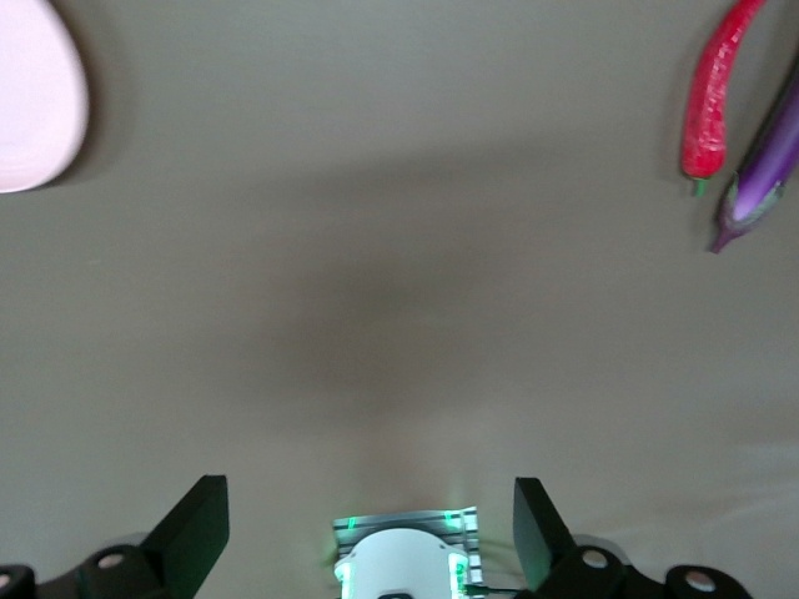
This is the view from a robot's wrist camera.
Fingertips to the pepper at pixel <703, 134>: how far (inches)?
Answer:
16.6
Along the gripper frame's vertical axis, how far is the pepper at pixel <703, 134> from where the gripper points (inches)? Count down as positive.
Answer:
-7.4
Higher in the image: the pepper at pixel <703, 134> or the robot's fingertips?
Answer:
the pepper at pixel <703, 134>
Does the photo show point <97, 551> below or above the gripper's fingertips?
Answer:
below
